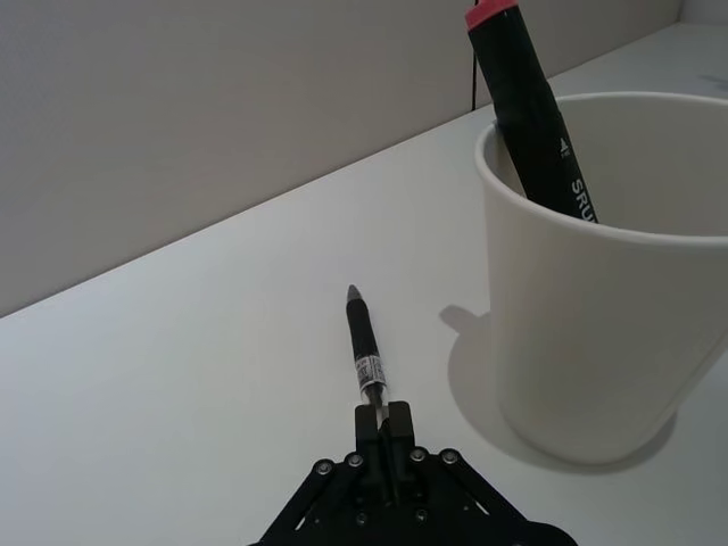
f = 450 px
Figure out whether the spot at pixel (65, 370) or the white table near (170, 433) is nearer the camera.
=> the white table near (170, 433)
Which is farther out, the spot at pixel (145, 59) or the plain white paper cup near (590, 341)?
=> the spot at pixel (145, 59)
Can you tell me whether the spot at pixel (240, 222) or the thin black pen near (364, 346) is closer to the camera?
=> the thin black pen near (364, 346)
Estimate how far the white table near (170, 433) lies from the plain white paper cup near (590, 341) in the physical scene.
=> about 189 millimeters
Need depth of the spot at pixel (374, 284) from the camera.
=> about 278 millimeters
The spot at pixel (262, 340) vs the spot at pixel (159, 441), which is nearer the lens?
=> the spot at pixel (159, 441)
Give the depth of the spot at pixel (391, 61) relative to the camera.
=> about 378 millimeters
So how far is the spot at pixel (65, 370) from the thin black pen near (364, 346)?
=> about 169 millimeters
